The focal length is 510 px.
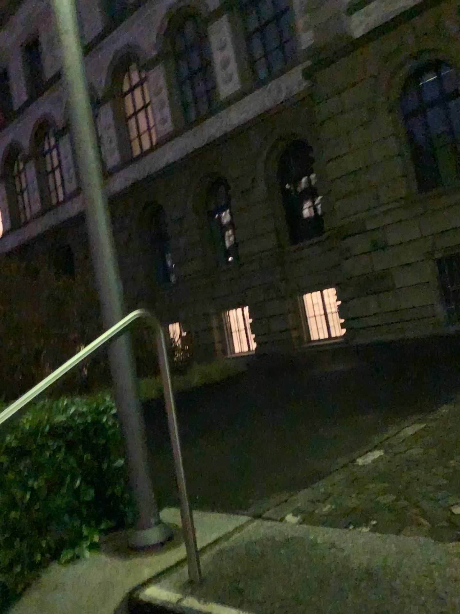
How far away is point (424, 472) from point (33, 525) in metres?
1.83

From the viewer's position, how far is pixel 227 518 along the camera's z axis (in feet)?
7.92

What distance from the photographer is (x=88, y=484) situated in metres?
2.48

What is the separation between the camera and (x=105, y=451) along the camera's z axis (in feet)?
8.46

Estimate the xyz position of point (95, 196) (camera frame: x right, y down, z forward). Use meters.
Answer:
(-0.60, -0.47, 2.32)

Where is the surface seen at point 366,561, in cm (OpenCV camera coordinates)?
(47, 89, 175)

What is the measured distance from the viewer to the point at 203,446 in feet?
14.2

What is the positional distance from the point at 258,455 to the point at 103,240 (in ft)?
6.60

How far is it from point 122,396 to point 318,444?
1767 mm

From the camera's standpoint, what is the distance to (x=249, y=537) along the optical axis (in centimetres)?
214

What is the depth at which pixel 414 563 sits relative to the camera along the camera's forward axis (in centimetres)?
167

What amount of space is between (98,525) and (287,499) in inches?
36.7

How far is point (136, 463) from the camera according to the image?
7.66 feet

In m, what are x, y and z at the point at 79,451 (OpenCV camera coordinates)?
(-0.74, 0.74, 2.51)

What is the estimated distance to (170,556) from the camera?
2.09 metres

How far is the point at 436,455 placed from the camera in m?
2.71
